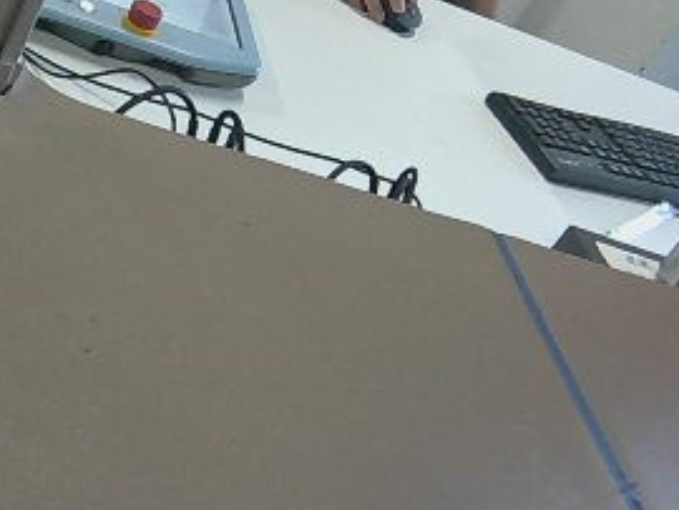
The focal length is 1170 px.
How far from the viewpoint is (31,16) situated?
62.7 centimetres

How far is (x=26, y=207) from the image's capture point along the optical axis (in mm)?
599

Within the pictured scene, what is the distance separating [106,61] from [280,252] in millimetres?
358

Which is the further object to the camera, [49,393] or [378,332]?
[378,332]

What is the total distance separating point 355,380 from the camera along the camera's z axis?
2.096 feet

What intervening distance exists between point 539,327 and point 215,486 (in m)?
0.320

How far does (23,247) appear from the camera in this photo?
57.5 centimetres

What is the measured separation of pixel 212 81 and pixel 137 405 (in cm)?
53.5

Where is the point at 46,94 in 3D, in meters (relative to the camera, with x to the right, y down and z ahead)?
(-0.175, -0.096, 0.685)

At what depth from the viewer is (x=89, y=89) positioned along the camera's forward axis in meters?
0.913

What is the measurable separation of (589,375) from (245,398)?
0.277 m

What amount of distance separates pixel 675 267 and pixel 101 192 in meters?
0.545

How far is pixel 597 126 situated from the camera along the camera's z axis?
4.571 feet

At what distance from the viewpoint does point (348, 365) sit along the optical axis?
2.115 ft

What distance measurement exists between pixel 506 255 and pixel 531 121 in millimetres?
502

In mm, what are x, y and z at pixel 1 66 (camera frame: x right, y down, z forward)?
(-191, -106, 640)

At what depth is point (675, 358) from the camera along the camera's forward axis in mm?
852

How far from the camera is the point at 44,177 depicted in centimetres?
62.7

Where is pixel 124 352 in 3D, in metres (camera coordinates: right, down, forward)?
(-0.103, 0.047, 0.559)
